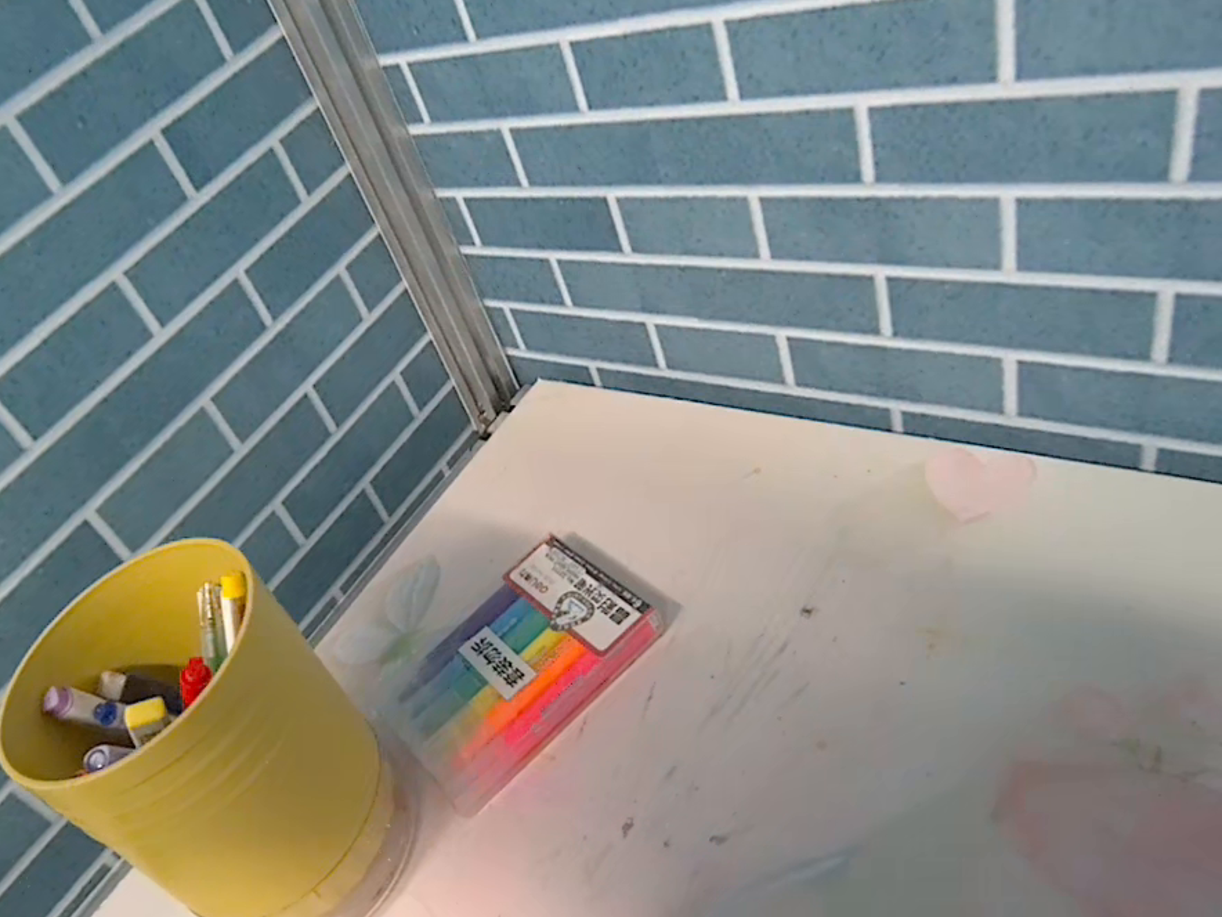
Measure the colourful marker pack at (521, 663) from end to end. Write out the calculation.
Actual size ≈ 14.1 cm
Endpoints: (422, 759), (613, 575)
Size in pixels = √((613 − 422)² + (759 − 575)²) = 265 px
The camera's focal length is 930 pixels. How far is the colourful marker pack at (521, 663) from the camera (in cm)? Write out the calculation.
Distance = focal length × actual size / size in pixels = 930 × 14.1 / 265 = 49.5 cm
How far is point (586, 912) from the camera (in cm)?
40.8
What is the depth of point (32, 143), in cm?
46.5
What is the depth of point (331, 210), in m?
0.60
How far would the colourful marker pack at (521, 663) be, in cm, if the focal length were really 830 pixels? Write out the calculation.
Distance = focal length × actual size / size in pixels = 830 × 14.1 / 265 = 44.2 cm
